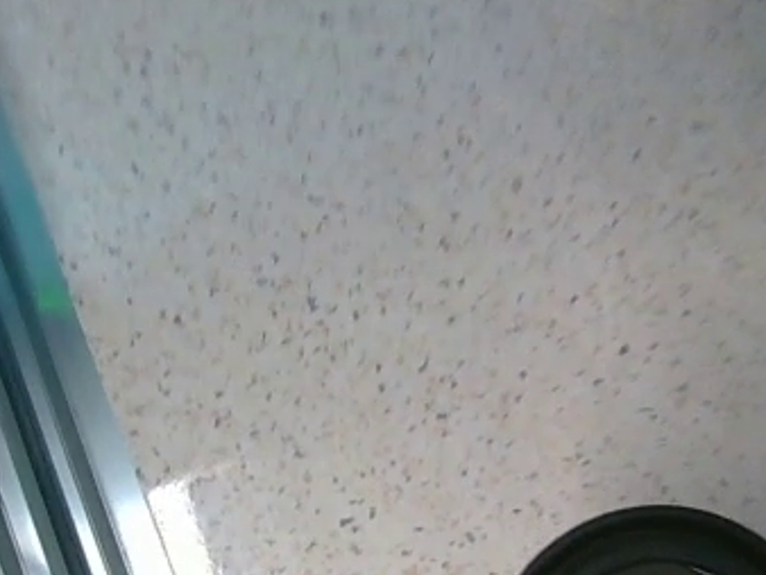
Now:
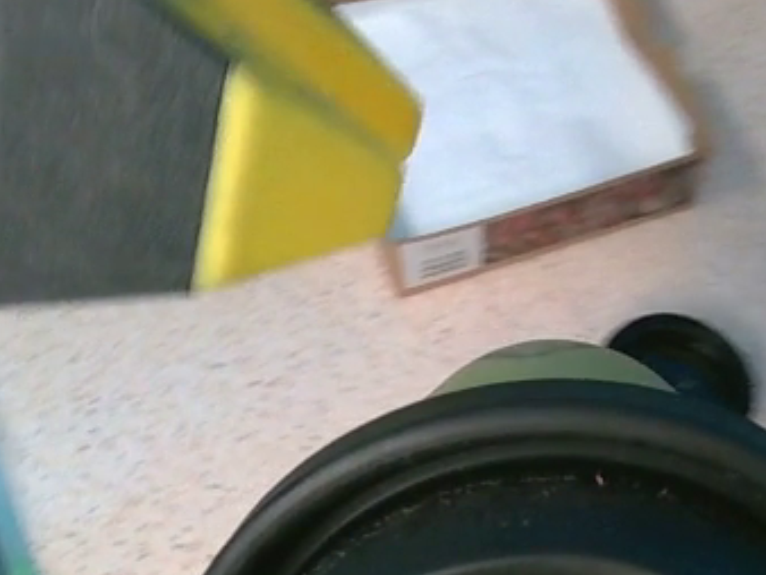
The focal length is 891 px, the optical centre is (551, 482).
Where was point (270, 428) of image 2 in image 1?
[398, 121]
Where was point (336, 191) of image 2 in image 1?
out of view
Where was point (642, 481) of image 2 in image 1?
moved
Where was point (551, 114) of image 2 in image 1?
out of view
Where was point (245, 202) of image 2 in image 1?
out of view
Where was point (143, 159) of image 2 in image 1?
out of view
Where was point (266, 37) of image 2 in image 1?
out of view
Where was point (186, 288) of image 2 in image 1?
out of view
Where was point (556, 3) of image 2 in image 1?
out of view
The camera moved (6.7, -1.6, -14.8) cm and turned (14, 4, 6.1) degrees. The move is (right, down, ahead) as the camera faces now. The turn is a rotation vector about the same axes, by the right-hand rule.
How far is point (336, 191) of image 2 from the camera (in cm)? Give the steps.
In image 1: out of view, so can't triangulate
Depth: about 14.7 cm
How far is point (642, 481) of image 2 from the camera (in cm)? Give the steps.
In image 1: it moved, so can't triangulate
Depth: about 8.8 cm
